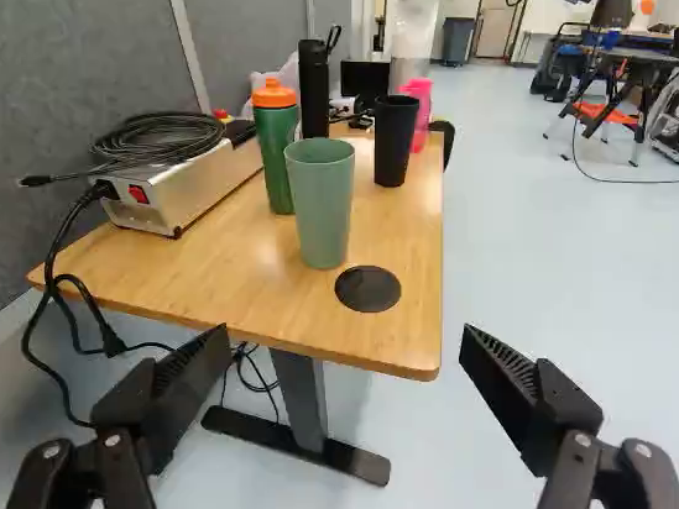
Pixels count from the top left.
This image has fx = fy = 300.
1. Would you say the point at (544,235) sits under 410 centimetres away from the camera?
yes
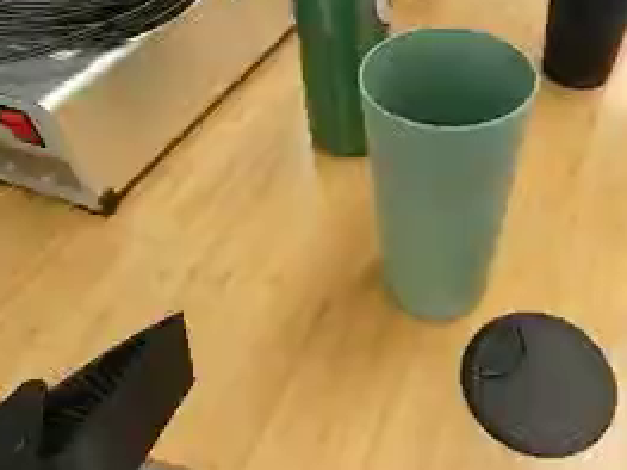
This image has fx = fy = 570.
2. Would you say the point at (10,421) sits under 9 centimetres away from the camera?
no
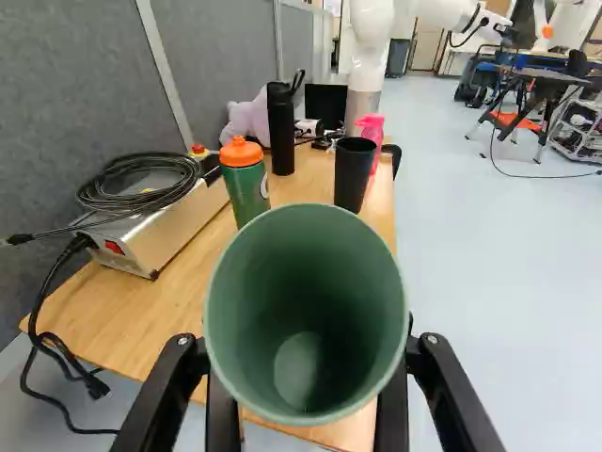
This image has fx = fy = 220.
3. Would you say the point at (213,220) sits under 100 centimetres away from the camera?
yes
